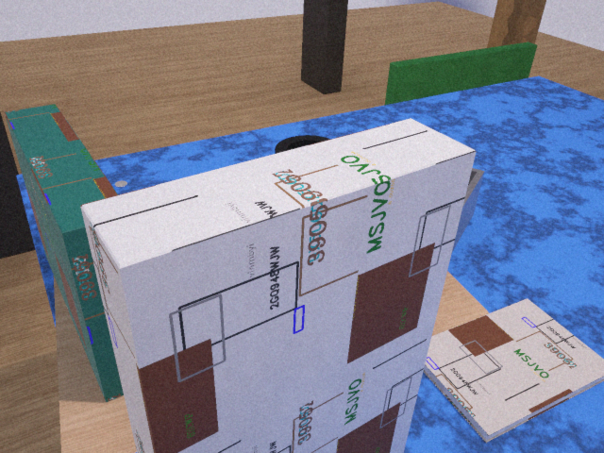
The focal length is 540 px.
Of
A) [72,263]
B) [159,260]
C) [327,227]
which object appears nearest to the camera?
[159,260]

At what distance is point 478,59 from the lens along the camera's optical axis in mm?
2302

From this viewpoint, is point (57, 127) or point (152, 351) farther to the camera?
point (57, 127)

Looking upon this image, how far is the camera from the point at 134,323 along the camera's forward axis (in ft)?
0.73

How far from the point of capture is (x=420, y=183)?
0.29 metres

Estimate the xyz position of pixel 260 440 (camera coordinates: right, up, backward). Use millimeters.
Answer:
(-25, -129, -322)

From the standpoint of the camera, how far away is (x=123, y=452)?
1.543ft

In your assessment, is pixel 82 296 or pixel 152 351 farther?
pixel 82 296

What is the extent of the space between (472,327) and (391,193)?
0.38 metres

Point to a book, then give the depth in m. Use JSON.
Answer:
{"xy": [510, 367], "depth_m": 0.552}

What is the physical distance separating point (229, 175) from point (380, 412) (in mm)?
230

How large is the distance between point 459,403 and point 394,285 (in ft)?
0.84

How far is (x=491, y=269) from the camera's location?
70.7cm

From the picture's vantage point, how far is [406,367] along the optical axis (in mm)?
386

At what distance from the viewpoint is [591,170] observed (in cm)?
95.8

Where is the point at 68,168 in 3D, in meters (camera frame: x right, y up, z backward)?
(-0.211, 0.052, -0.484)

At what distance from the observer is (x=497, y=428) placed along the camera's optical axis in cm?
49.1

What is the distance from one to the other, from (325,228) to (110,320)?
0.380 ft
